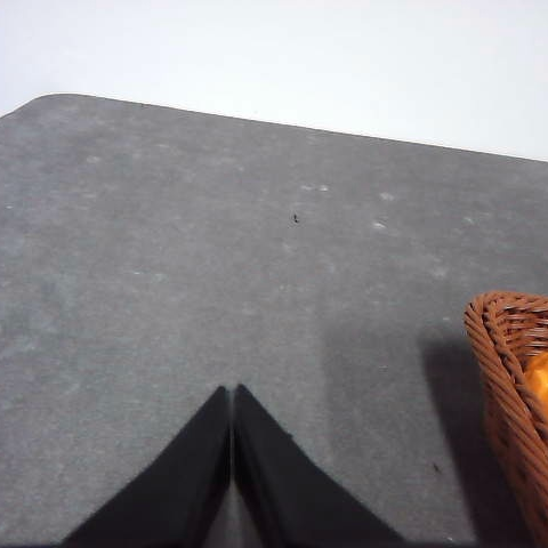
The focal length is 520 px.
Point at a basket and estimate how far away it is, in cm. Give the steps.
Position in the image: (512, 325)
Edge pixels: (526, 295), (526, 522)
Size in pixels = 522 - 295 = 227 px
Real size: about 11.6 cm
Distance = focal length * real size / size in pixels = 520 * 11.6 / 227 = 26.6 cm
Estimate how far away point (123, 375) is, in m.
0.291
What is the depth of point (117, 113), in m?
0.681
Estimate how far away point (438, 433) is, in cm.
28.4
